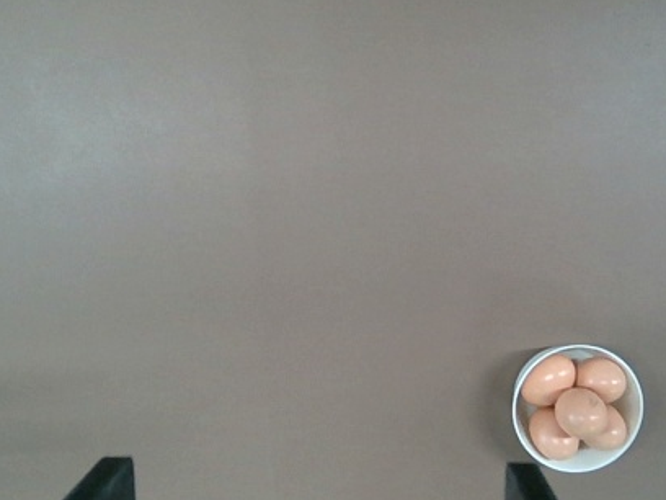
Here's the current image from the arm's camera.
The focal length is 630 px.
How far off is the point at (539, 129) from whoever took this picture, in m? 0.585
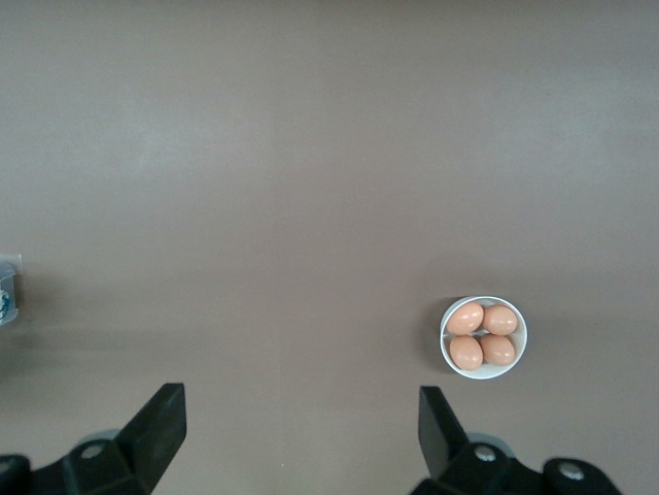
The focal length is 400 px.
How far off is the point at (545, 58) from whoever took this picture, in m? 0.532
